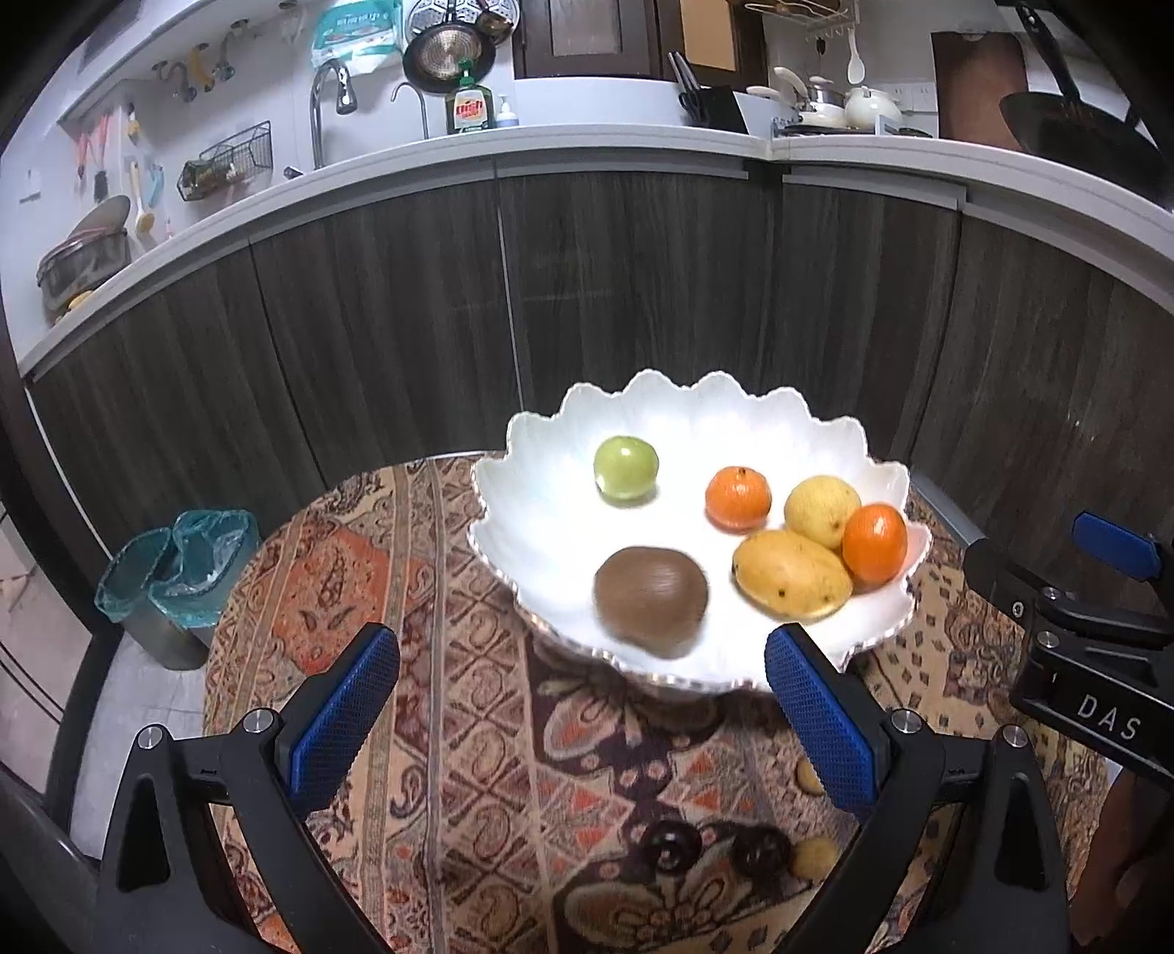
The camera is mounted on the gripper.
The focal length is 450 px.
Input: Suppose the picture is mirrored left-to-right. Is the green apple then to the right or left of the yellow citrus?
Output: right
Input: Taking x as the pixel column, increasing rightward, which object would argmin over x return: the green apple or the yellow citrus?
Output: the green apple
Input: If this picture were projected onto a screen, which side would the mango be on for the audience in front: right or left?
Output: right
